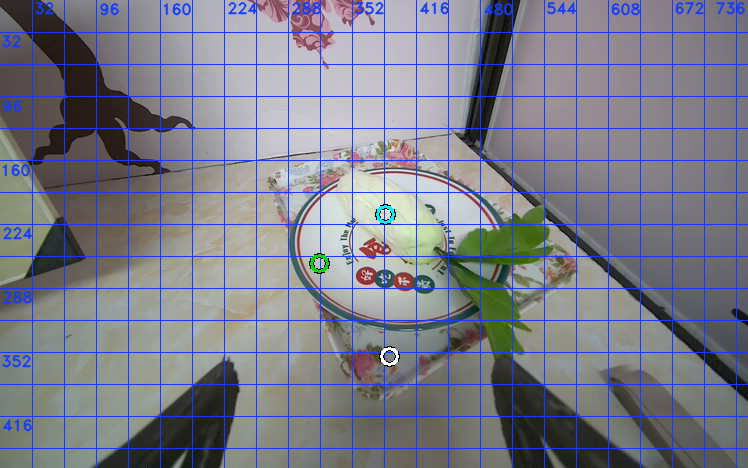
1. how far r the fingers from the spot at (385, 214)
around 16.0cm
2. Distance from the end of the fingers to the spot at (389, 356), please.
around 10.2cm
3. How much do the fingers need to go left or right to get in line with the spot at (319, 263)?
left 4.3cm
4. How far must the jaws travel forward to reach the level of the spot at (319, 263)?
around 13.7cm
